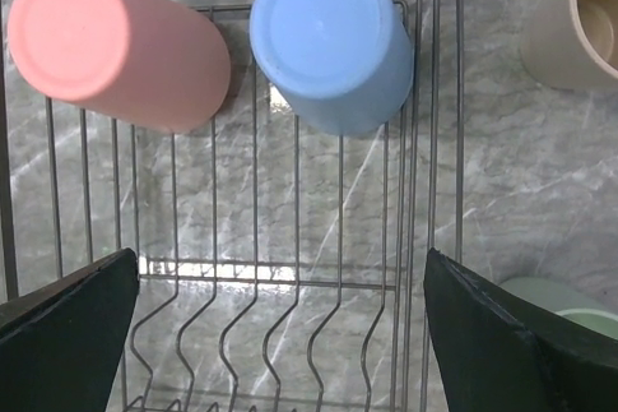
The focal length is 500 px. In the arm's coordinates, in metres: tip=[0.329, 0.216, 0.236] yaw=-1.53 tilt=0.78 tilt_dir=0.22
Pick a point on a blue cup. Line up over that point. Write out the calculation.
Blue cup: at (331, 45)
Where the gripper would land: (346, 194)
Offset right in the image ~ 0.008 m (measured parallel to the ground, though from here the point appears left of the landing spot)
Offset up in the image ~ 0.076 m
Image right, in the arm's axes = (cos(yaw), sin(yaw)) = (cos(-1.53), sin(-1.53)) = (0.041, -0.999)
Image up, in the arm's axes = (-sin(yaw), cos(yaw)) = (0.999, 0.041)
Move = offset right * image right + offset up * image up = 0.008 * (0.041, -0.999) + 0.076 * (0.999, 0.041) = (0.076, -0.005) m
New position = tip + move = (0.329, 0.216) + (0.076, -0.005) = (0.405, 0.211) m
Distance to move = sqrt(0.076**2 + (-0.005)**2) = 0.076 m
Lined up before moving (within 0.02 m)? 0.076 >= 0.02, so no
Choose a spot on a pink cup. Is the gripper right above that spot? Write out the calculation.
Pink cup: at (102, 45)
Where the gripper would land: (346, 194)
Offset right in the image ~ -0.095 m
Offset up in the image ~ 0.080 m
Image right, in the arm's axes = (cos(yaw), sin(yaw)) = (cos(-1.53), sin(-1.53)) = (0.041, -0.999)
Image up, in the arm's axes = (-sin(yaw), cos(yaw)) = (0.999, 0.041)
Move = offset right * image right + offset up * image up = -0.095 * (0.041, -0.999) + 0.080 * (0.999, 0.041) = (0.076, 0.098) m
New position = tip + move = (0.329, 0.216) + (0.076, 0.098) = (0.405, 0.314) m
Distance to move = sqrt(0.076**2 + 0.098**2) = 0.124 m
Lined up (within 0.02 m)? 0.124 >= 0.02, so no
